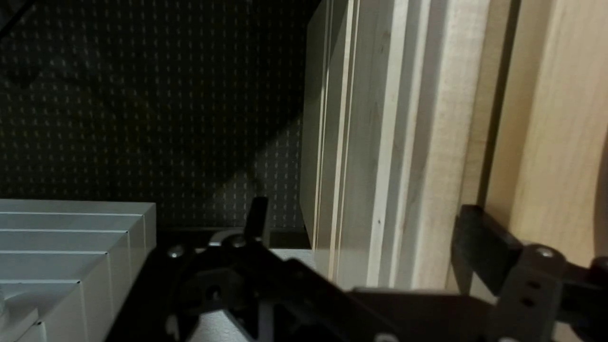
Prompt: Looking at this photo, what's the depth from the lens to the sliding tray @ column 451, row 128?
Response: approximately 158mm

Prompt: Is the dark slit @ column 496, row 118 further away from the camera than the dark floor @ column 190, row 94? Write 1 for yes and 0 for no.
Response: 0

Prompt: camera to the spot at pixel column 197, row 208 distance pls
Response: approximately 884mm

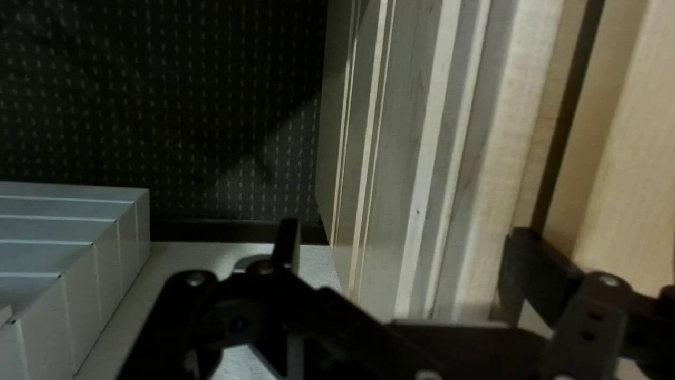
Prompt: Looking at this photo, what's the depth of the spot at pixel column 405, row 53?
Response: approximately 255mm

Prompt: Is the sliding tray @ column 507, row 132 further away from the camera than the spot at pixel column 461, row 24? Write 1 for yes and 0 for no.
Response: 0

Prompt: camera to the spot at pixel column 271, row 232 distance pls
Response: approximately 891mm

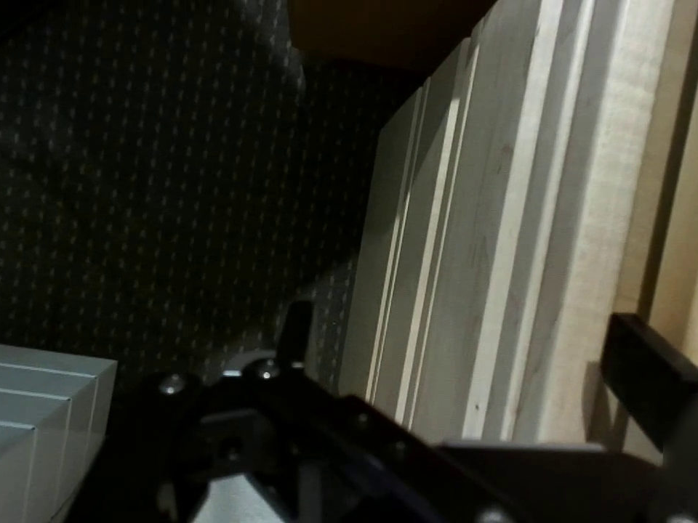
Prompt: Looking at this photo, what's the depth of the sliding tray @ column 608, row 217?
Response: approximately 177mm

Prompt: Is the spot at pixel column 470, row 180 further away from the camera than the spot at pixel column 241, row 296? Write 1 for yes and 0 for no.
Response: 0

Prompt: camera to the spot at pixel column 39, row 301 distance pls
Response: approximately 846mm

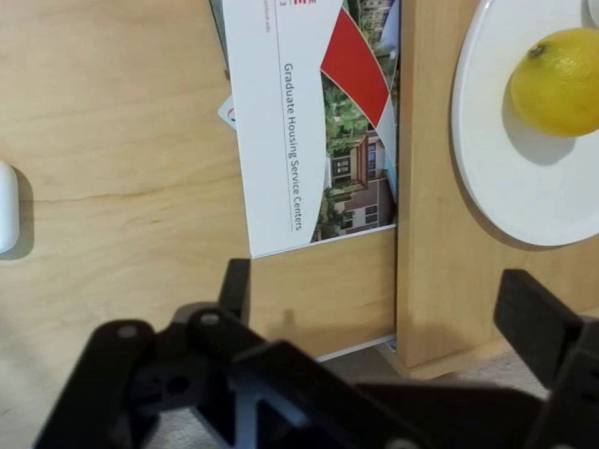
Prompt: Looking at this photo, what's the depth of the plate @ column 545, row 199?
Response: approximately 387mm

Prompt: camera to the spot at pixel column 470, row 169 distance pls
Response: approximately 351mm

